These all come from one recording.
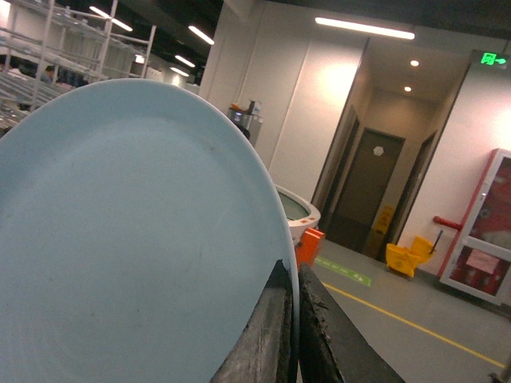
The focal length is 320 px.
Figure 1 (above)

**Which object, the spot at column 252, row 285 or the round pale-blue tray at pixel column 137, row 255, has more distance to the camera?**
the round pale-blue tray at pixel column 137, row 255

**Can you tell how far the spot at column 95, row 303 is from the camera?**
approx. 0.135 m

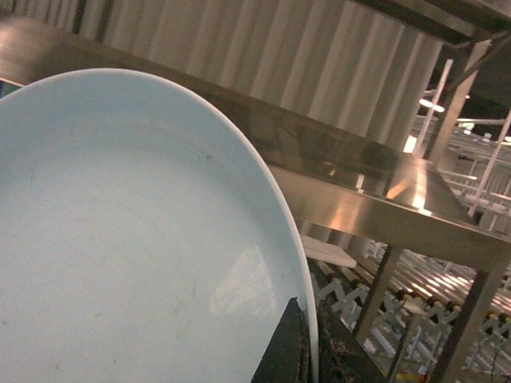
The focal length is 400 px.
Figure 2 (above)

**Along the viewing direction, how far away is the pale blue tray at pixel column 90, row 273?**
approx. 0.135 m

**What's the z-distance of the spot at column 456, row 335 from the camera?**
approx. 0.837 m

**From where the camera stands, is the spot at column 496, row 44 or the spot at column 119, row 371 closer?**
the spot at column 119, row 371

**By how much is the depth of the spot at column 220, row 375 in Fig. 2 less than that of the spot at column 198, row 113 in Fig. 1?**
0.023 m

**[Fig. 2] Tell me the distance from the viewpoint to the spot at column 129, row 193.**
approx. 0.139 m

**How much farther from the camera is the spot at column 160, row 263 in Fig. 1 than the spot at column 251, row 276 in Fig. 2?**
0.024 m

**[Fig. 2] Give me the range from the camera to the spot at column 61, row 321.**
approx. 0.132 m

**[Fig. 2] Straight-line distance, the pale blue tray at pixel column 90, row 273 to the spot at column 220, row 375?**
approx. 0.059 m

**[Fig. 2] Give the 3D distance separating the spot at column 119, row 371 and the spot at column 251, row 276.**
approx. 0.055 m

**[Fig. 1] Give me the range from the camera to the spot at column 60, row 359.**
approx. 0.130 m

